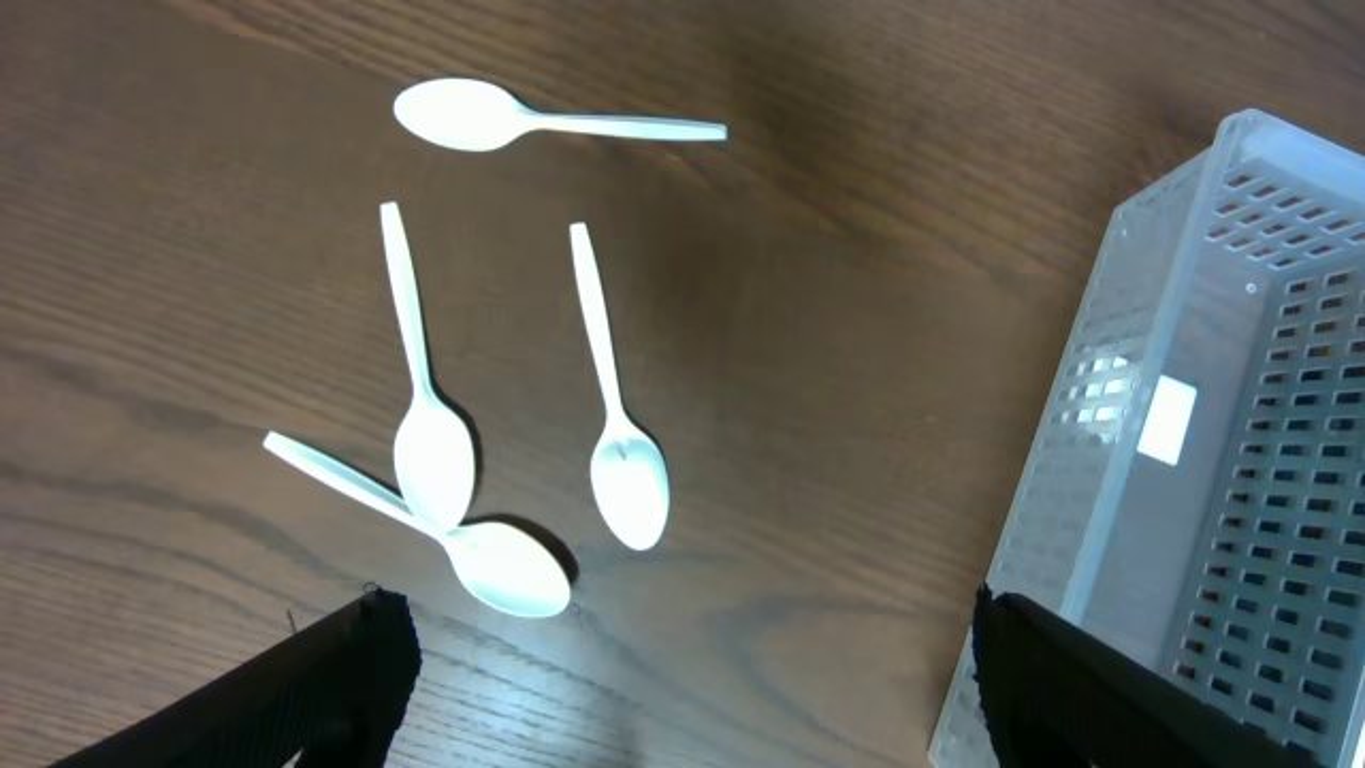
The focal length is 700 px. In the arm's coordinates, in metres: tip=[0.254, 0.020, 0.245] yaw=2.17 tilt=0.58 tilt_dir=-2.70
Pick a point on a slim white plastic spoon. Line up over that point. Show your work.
Slim white plastic spoon: pixel (508, 572)
Spot straight below the gripper: (637, 509)
Gap right in the image: about -0.062 m
Gap up in the image: about -0.030 m
Image right, in the arm's axes = (cos(yaw), sin(yaw)) = (cos(2.17), sin(2.17)) = (-0.564, 0.826)
Image up, in the arm's axes = (-sin(yaw), cos(yaw)) = (-0.826, -0.564)
Move = gap right * image right + gap up * image up = -0.062 * (-0.564, 0.826) + (-0.030) * (-0.826, -0.564) = (0.060, -0.034) m
New position = tip + move = (0.254, 0.020) + (0.060, -0.034) = (0.314, -0.014) m
Length of the move = sqrt(0.060^2 + (-0.034)^2) = 0.069 m
Lined up to begin with (within 0.02 m)? 0.069 >= 0.02, so no
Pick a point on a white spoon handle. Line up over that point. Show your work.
White spoon handle: pixel (391, 222)
Spot straight below the gripper: (637, 509)
Gap right in the image: about -0.128 m
Gap up in the image: about 0.144 m
Image right, in the arm's axes = (cos(yaw), sin(yaw)) = (cos(2.17), sin(2.17)) = (-0.564, 0.826)
Image up, in the arm's axes = (-sin(yaw), cos(yaw)) = (-0.826, -0.564)
Move = gap right * image right + gap up * image up = -0.128 * (-0.564, 0.826) + 0.144 * (-0.826, -0.564) = (-0.047, -0.187) m
New position = tip + move = (0.254, 0.020) + (-0.047, -0.187) = (0.207, -0.167) m
Length of the move = sqrt((-0.047)^2 + (-0.187)^2) = 0.193 m
Lined up to begin with (within 0.02 m)? 0.193 >= 0.02, so no
